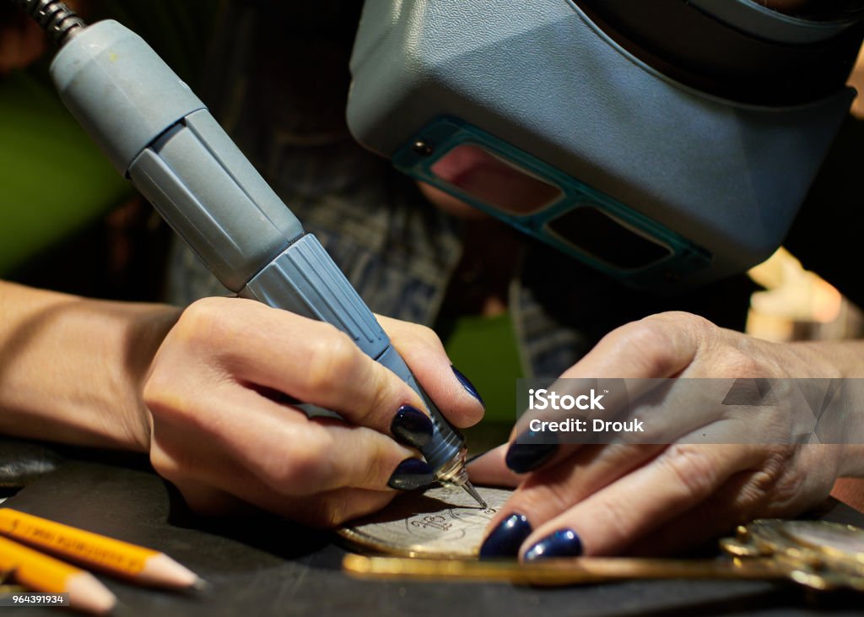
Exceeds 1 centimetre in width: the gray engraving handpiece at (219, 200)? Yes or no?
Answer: Yes
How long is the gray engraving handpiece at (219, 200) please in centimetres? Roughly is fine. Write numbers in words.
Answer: Seventeen centimetres
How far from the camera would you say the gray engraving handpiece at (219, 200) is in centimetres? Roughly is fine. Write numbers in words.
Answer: Twenty-three centimetres
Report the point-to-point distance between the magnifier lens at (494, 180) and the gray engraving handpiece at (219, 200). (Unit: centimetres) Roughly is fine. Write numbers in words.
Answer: Ten centimetres
